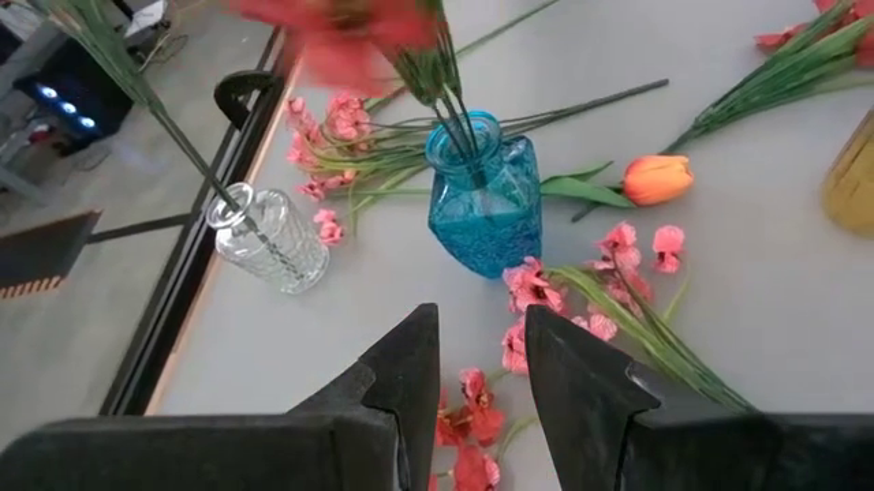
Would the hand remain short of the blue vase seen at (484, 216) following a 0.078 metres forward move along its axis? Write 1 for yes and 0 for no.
1

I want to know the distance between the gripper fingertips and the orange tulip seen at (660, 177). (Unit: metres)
0.258 metres

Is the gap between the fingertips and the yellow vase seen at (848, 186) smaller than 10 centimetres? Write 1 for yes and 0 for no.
0

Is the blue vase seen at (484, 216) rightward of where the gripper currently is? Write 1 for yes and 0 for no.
1

